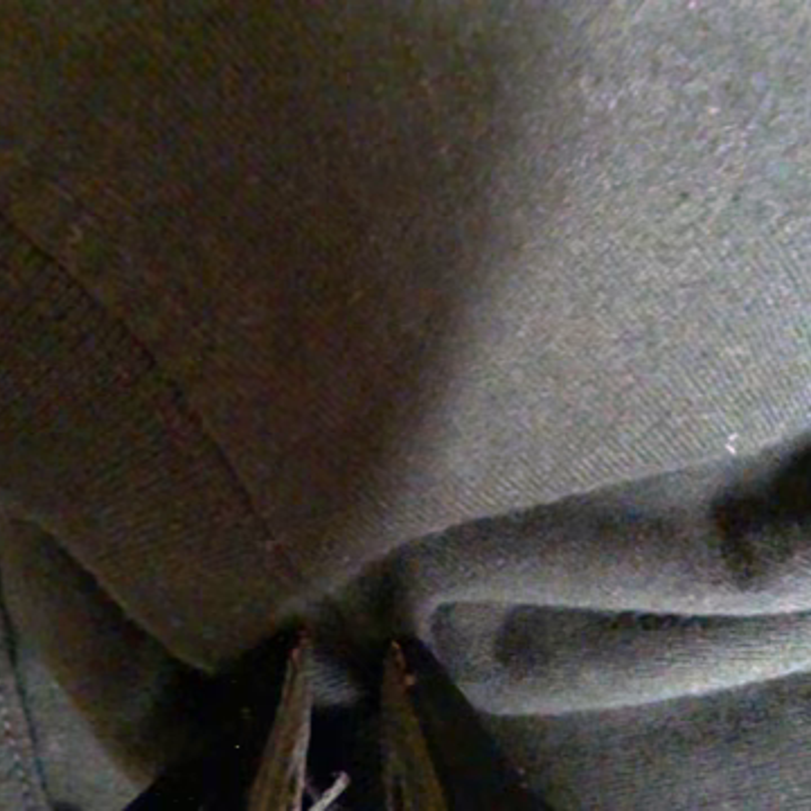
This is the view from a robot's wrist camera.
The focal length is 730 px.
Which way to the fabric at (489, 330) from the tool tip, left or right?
right
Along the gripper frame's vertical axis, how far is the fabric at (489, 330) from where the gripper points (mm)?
45 millimetres up
